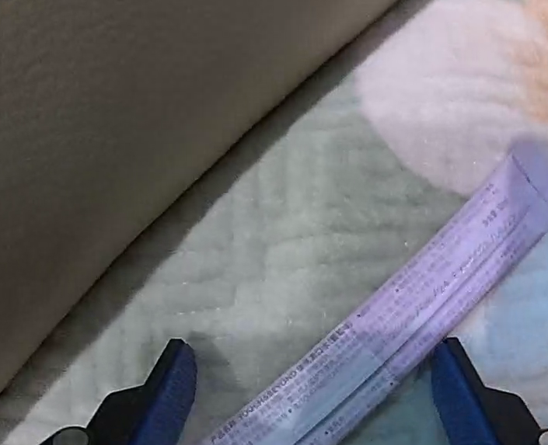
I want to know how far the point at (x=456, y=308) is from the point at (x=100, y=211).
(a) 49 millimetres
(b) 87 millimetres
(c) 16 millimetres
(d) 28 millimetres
(b)
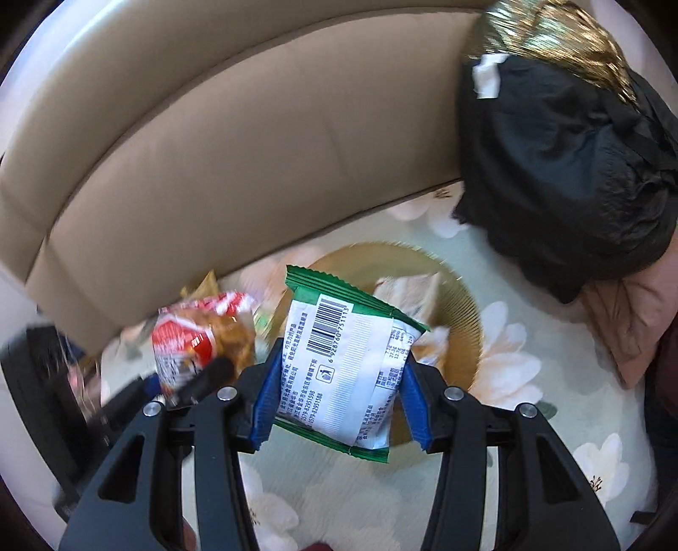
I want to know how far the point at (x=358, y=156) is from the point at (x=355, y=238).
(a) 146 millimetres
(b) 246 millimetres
(a)
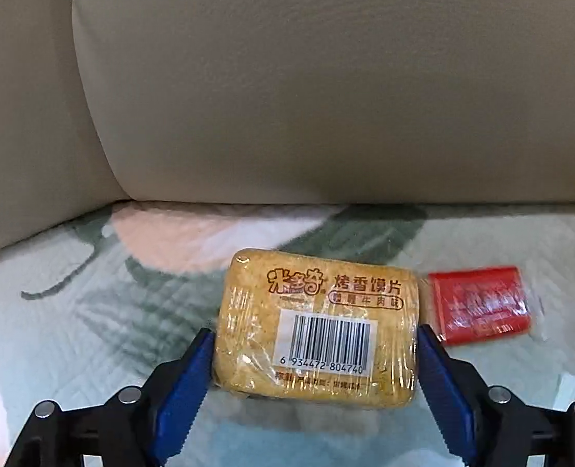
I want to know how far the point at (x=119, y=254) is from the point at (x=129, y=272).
14 millimetres
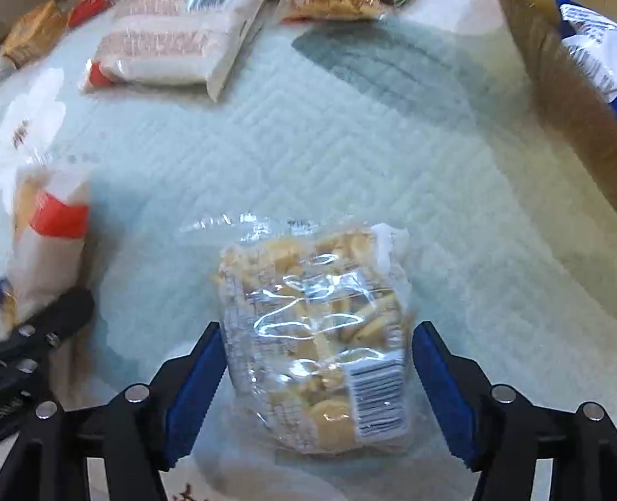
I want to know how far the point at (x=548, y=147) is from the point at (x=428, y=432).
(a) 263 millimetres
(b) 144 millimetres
(b)
